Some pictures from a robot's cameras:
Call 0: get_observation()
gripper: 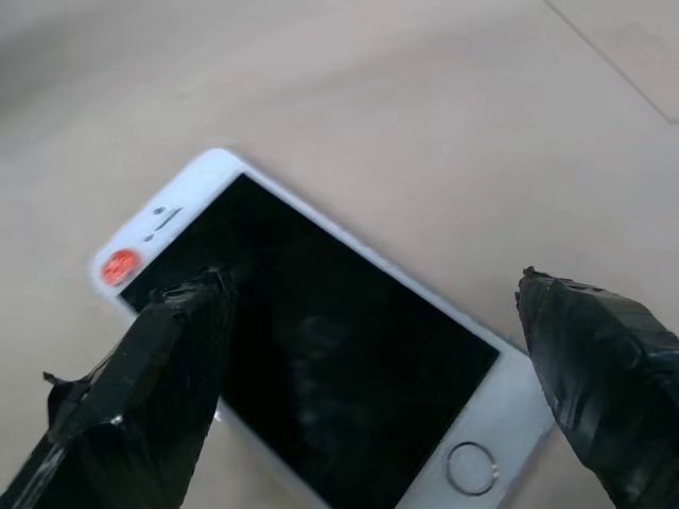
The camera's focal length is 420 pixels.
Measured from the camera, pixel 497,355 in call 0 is 98 millimetres away.
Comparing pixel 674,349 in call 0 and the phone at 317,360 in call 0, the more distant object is the phone at 317,360 in call 0.
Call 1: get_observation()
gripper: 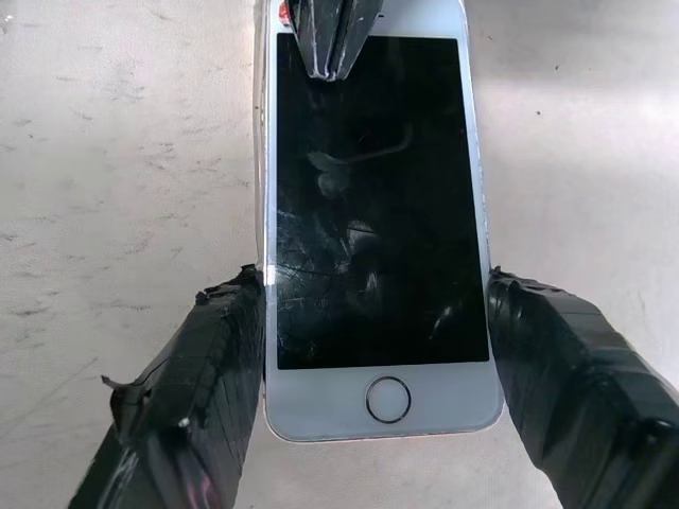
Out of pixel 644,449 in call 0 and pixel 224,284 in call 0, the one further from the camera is pixel 224,284 in call 0.
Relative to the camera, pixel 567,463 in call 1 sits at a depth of 67 millimetres.
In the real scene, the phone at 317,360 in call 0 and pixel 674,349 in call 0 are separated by 69 millimetres, point to point.
